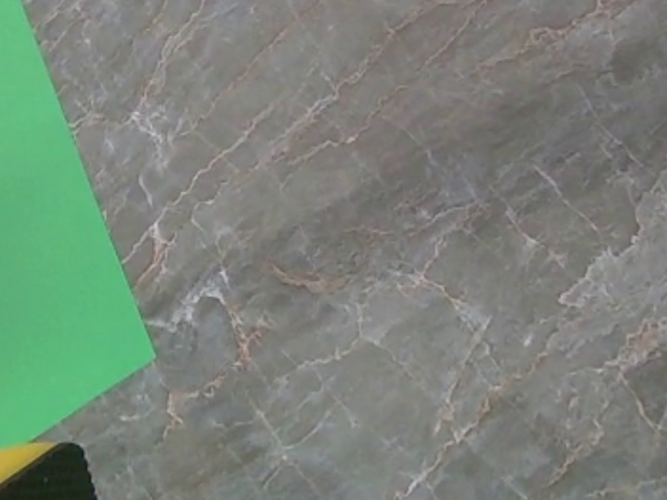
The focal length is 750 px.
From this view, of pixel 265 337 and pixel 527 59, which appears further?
pixel 265 337

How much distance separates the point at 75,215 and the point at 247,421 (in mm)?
102

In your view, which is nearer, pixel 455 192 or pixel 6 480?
pixel 6 480

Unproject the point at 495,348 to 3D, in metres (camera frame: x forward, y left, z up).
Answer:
(0.208, -0.046, -0.028)

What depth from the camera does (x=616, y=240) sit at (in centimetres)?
19.8

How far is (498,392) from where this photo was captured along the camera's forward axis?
205mm

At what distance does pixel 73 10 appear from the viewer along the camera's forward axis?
30.1cm

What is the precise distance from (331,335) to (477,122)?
0.257 feet

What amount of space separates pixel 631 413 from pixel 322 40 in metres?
0.153

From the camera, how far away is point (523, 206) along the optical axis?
0.211m

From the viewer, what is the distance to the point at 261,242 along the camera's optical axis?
24.7cm

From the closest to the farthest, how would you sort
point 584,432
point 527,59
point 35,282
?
point 584,432 < point 527,59 < point 35,282

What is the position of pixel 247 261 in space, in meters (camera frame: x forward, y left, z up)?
(0.247, 0.027, -0.003)

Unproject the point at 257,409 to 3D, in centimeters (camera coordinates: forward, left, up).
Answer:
(23.7, 2.2, -4.9)

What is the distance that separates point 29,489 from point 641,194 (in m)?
0.165

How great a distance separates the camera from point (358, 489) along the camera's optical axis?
0.219m

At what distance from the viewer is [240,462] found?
236 mm

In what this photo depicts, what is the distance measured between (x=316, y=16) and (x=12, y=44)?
0.134 meters

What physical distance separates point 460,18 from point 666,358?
12.1 cm

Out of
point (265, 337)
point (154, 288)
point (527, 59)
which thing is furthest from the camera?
point (154, 288)

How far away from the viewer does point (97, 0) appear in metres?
0.297

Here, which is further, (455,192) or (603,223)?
(455,192)

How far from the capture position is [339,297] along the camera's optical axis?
23.1 cm
